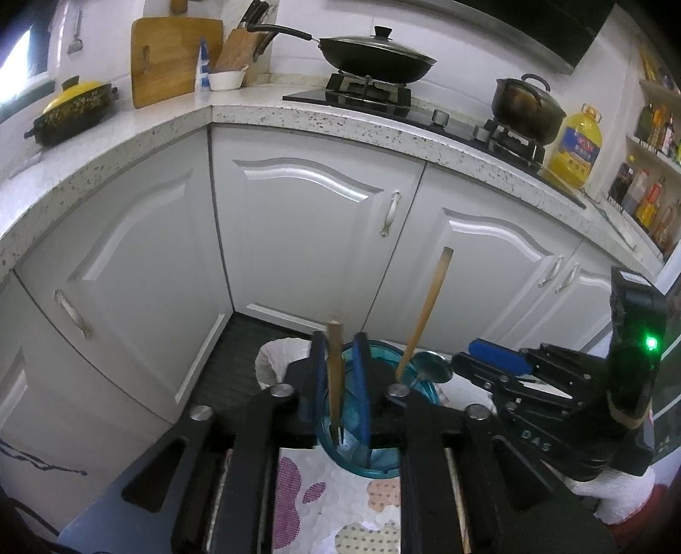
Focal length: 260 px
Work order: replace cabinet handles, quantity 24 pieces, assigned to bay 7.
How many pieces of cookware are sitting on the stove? Two
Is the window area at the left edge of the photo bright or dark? Bright, almost washed out
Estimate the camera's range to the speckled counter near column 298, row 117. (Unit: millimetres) 396 mm
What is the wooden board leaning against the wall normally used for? It is normally used as a surface for chopping food.
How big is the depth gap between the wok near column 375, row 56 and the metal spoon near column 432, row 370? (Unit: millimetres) 231 mm
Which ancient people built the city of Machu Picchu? The Inca built Machu Picchu.
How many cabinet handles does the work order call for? The work order calls for 24 pieces.
